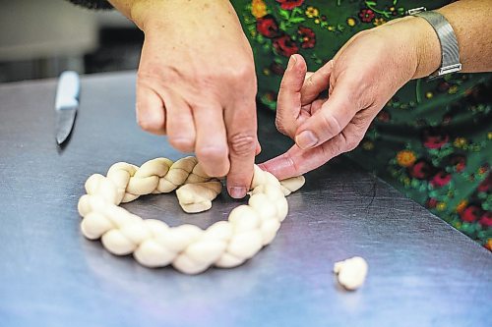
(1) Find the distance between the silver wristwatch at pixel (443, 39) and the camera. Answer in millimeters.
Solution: It's 858 mm away.
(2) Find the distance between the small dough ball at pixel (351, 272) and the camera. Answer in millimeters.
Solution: It's 753 mm away.
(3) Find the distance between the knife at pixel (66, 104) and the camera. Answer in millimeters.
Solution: It's 1052 mm away.
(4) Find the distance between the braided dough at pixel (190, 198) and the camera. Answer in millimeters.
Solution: It's 827 mm away.
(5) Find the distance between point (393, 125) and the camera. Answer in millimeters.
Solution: It's 1015 mm away.
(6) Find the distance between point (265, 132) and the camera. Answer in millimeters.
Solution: It's 1011 mm away.
